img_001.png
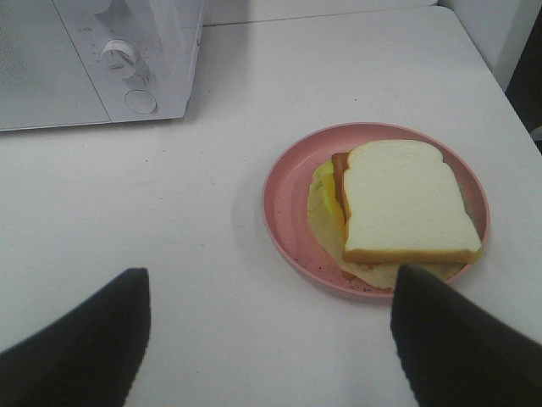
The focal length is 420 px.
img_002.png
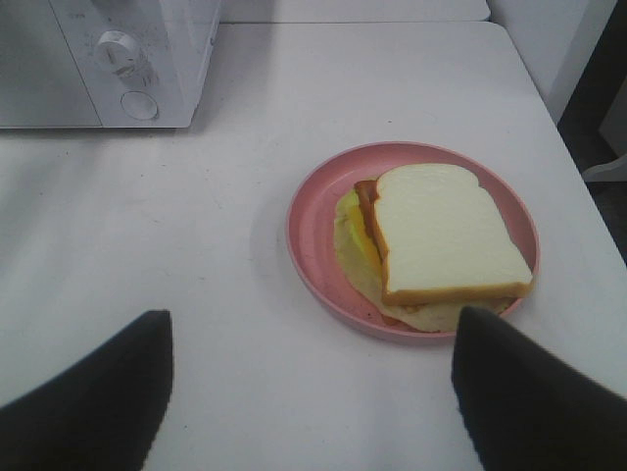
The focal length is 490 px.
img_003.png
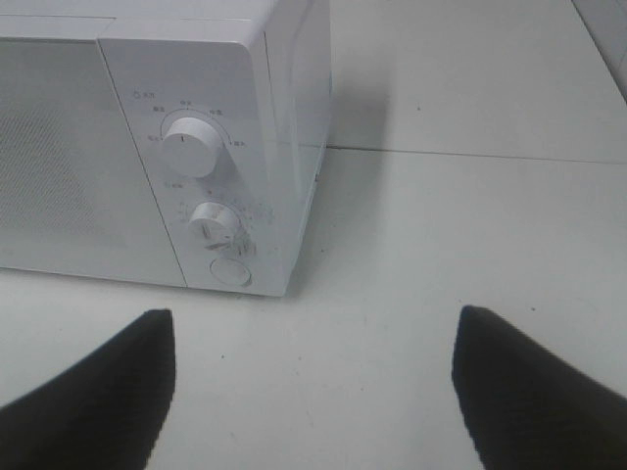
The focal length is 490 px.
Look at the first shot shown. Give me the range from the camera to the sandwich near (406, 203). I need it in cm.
37.4 cm
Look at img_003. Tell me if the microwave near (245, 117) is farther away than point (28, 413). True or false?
True
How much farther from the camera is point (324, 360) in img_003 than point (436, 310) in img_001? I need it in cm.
31.5 cm
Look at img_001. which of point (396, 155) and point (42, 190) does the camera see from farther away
Point (42, 190)
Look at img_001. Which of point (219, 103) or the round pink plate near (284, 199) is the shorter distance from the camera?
The round pink plate near (284, 199)
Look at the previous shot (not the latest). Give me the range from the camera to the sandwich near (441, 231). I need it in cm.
38.3 cm
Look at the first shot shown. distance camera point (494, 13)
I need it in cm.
54.3 cm
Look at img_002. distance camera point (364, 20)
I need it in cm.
69.7 cm
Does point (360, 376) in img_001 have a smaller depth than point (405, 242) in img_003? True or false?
True
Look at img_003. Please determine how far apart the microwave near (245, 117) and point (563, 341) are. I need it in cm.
32.0 cm
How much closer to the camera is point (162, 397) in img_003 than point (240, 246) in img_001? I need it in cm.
30.8 cm
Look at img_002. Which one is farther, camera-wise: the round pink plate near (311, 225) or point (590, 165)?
Point (590, 165)
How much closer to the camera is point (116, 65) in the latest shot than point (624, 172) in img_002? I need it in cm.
89.8 cm
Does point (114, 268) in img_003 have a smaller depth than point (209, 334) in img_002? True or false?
False
